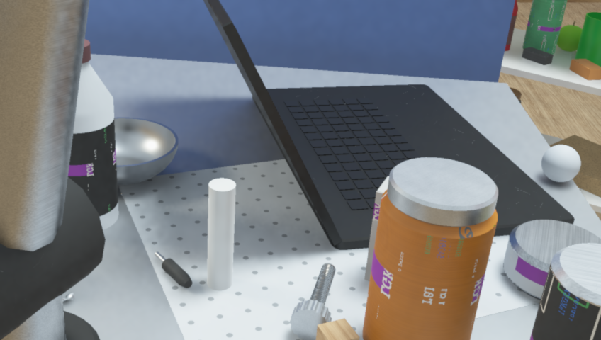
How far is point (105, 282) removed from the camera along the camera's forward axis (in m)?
0.581

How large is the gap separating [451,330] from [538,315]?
0.210ft

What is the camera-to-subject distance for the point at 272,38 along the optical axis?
1118mm

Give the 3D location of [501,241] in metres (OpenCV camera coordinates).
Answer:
(0.184, 0.066, 0.678)

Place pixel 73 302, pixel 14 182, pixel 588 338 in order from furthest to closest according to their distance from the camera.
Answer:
1. pixel 73 302
2. pixel 588 338
3. pixel 14 182

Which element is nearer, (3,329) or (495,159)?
(3,329)

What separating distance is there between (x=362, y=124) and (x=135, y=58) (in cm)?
37.0

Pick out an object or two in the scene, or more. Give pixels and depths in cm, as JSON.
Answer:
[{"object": "plug", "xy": [175, 271], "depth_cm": 58.4}, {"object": "bolt", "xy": [315, 307], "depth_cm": 52.7}]

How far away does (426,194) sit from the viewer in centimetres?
46.0

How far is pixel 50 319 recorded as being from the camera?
0.429 m

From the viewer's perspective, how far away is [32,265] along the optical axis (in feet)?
1.287

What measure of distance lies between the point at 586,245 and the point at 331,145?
0.388m

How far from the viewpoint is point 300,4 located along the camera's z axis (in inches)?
43.06

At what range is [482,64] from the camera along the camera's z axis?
1135 mm

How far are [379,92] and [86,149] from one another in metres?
0.459

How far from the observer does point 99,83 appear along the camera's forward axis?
0.607m

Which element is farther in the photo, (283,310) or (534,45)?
(534,45)

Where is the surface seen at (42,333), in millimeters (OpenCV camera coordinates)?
(-149, 94, 427)
